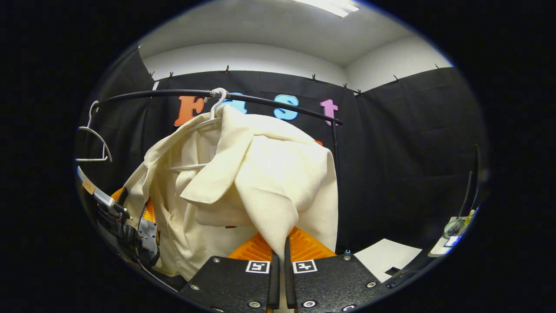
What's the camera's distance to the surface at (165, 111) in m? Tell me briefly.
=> Around 0.743 metres.
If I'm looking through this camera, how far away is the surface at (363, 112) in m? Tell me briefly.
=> About 1.265 metres from the camera.
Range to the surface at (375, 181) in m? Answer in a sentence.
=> I'd say 1.077 metres.
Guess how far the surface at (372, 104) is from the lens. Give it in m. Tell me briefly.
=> 1.164 metres, roughly.
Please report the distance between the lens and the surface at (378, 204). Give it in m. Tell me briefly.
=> Looks like 0.993 metres.
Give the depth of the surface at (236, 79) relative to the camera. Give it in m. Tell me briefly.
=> Roughly 0.954 metres from the viewpoint.
